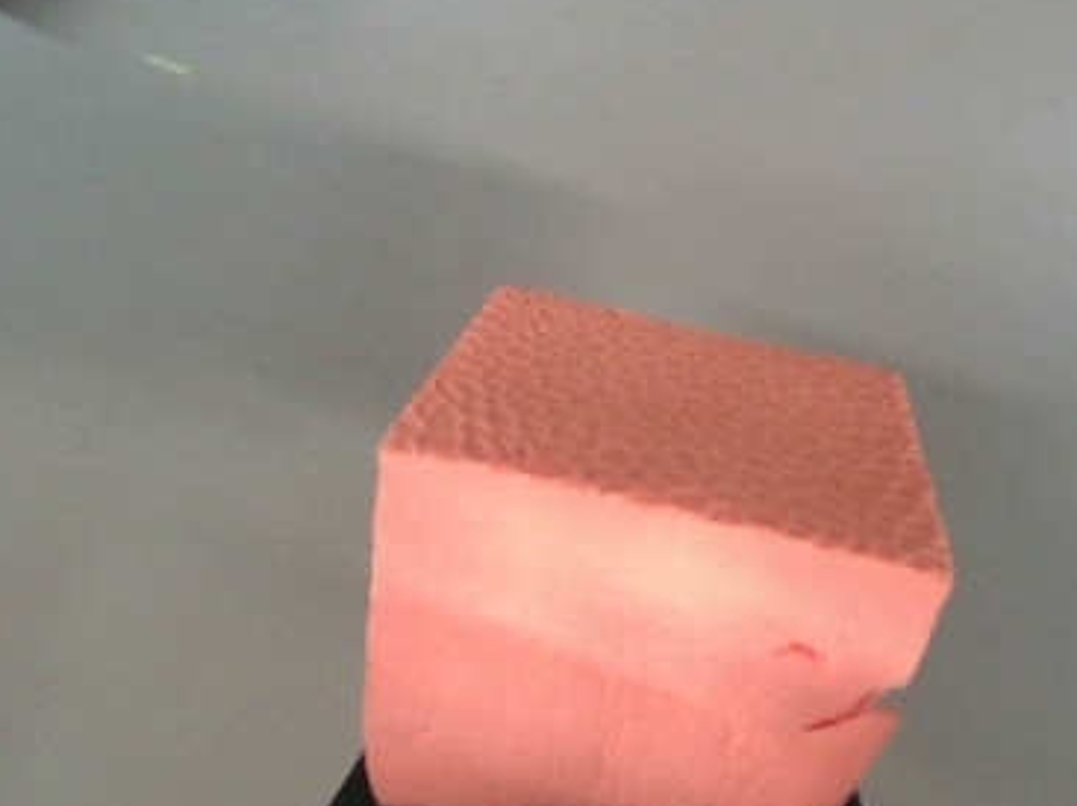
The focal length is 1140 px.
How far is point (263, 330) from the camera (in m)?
0.28
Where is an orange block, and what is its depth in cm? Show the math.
Position in the image: (660, 572)
Edge pixels: (370, 589), (880, 697)
Span in pixels = √((880 − 370)² + (697 − 589)²) = 521 px
Actual span ≈ 5.2 cm
Distance = focal length × actual span / span in pixels = 1140 × 5.2 / 521 = 11.4 cm
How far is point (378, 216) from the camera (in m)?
0.27
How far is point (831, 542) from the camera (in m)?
0.11
